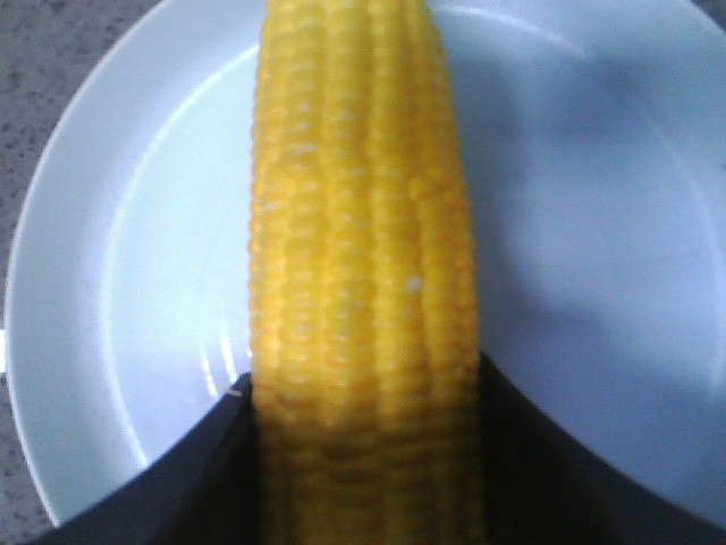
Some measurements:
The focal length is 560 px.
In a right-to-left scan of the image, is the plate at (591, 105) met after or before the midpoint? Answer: before
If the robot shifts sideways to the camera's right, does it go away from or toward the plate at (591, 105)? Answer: toward
